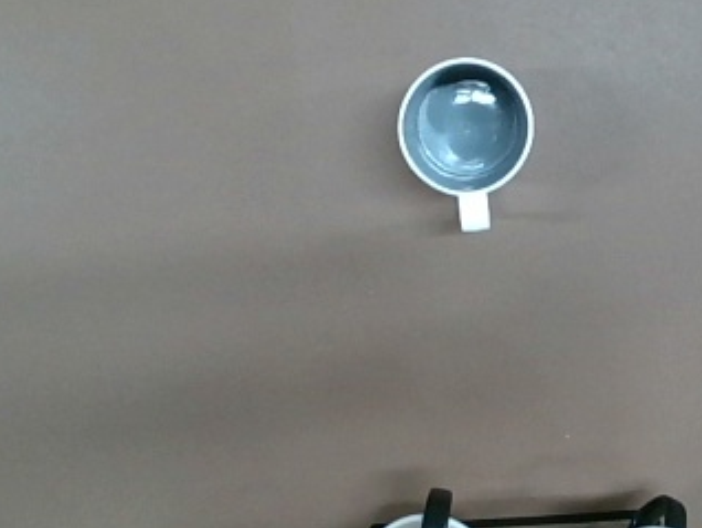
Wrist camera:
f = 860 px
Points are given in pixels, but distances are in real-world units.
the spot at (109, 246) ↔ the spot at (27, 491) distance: 214 millimetres
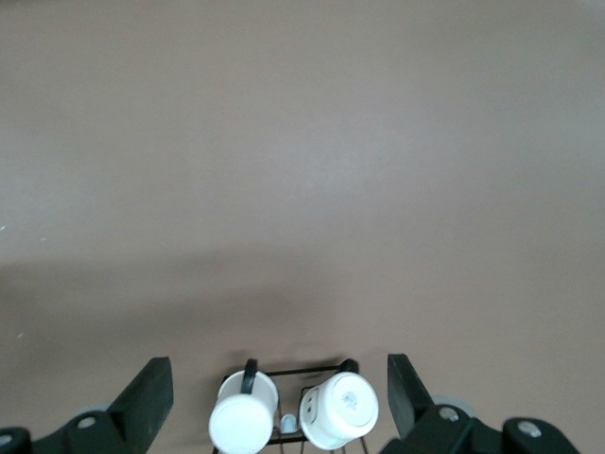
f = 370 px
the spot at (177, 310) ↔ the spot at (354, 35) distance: 557 millimetres
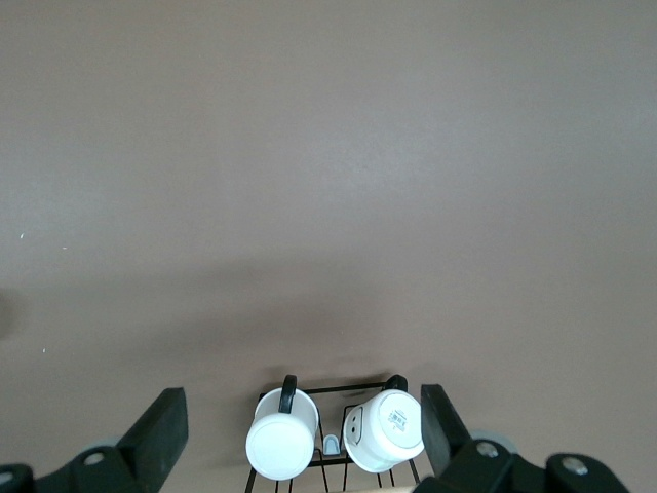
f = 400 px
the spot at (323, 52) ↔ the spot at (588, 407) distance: 721 millimetres
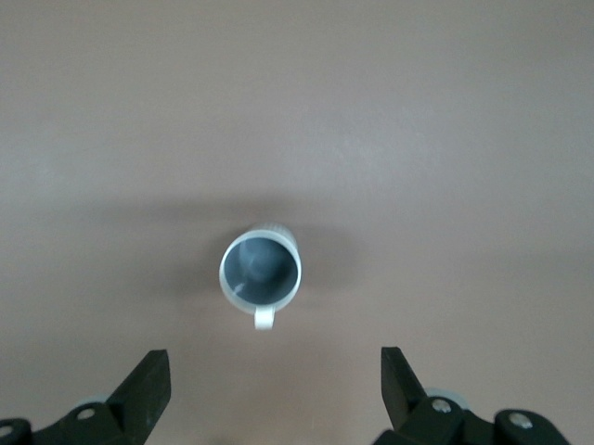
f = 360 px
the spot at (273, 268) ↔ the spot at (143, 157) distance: 212 millimetres
